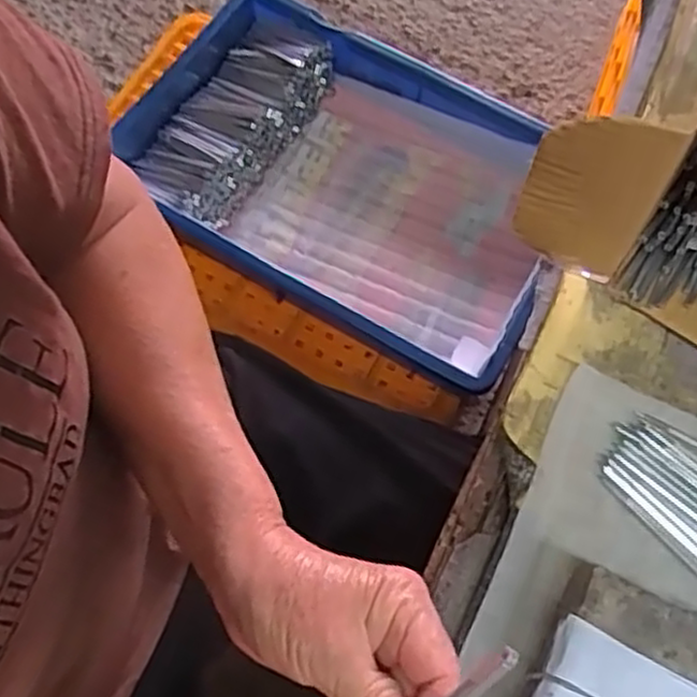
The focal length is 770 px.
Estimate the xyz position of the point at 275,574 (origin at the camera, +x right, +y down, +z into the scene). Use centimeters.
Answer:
(-2.9, 8.9, 30.5)

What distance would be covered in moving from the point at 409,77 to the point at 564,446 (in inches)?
18.95

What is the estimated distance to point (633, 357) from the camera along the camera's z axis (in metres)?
0.445

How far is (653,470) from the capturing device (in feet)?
1.352

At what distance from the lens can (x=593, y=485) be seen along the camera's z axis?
414 millimetres

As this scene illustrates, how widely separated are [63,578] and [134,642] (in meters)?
0.095

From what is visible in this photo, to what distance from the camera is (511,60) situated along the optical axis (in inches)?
46.28

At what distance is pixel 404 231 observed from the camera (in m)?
0.771

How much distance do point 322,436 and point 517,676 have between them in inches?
7.40

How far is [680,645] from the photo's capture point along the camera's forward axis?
347 mm

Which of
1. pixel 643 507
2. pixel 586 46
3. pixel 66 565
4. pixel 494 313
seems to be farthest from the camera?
pixel 586 46

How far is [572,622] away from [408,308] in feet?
1.405

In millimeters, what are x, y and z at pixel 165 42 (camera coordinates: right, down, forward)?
(-197, -332, 848)

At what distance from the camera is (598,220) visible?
0.403 metres

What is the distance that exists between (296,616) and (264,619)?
0.55 inches

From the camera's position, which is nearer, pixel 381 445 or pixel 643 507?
pixel 643 507

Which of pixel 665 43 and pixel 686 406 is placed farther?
pixel 665 43

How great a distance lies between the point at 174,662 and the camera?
0.587 m

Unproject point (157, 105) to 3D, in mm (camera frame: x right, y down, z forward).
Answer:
(-184, -234, 754)

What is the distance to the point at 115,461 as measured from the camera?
366 mm

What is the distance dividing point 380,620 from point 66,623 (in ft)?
0.486

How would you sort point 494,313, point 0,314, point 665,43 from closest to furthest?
point 0,314 → point 665,43 → point 494,313

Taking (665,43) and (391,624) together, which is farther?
(665,43)
